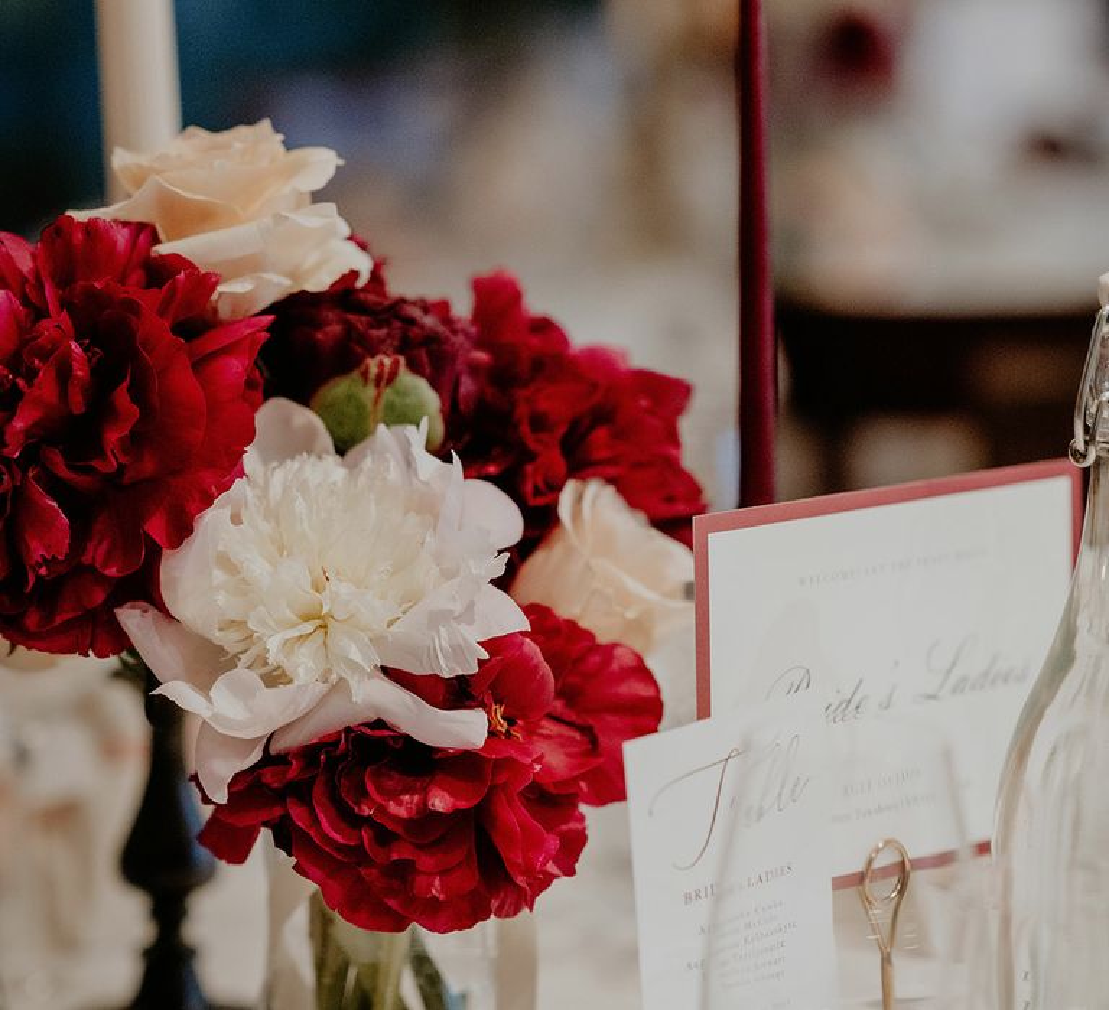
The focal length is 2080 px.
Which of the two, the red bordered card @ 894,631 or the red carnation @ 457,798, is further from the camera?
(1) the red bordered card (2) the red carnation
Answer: 1
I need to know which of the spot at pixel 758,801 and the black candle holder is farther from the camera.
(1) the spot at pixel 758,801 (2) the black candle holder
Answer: 2
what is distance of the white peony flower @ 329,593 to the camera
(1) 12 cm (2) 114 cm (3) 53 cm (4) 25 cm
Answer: 3
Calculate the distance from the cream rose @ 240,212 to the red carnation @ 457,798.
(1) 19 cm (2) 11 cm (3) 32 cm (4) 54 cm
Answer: 1
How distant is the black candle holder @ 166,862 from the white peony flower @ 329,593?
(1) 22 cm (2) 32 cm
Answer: 1
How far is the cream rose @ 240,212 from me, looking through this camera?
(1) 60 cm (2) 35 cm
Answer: 1
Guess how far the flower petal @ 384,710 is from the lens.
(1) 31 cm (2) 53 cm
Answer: 2
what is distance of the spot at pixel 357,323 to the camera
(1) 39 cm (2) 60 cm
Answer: 2
